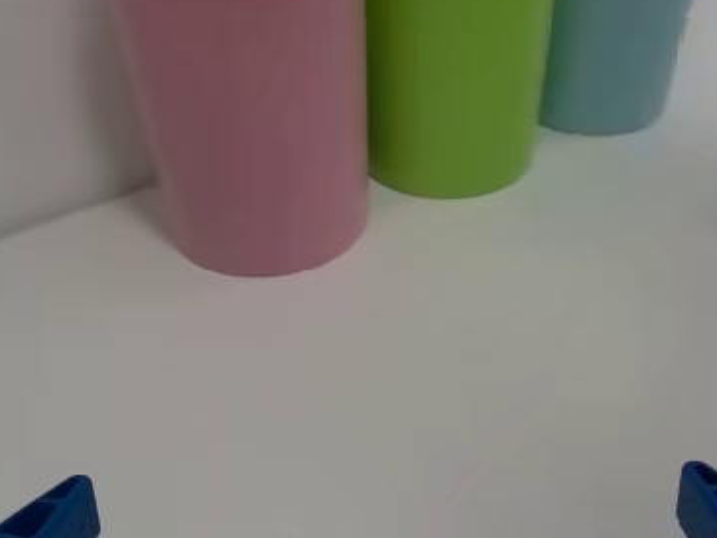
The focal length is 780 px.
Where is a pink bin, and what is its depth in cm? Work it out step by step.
Pixel: (239, 71)
Edges: (130, 77), (365, 77)
Apparent span = 365 - 130 = 235 px
Real span ~ 14.5 cm
Distance = focal length * real span / apparent span = 780 * 14.5 / 235 = 48.1 cm
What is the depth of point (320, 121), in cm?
48.1
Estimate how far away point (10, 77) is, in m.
0.53
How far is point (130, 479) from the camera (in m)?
0.41
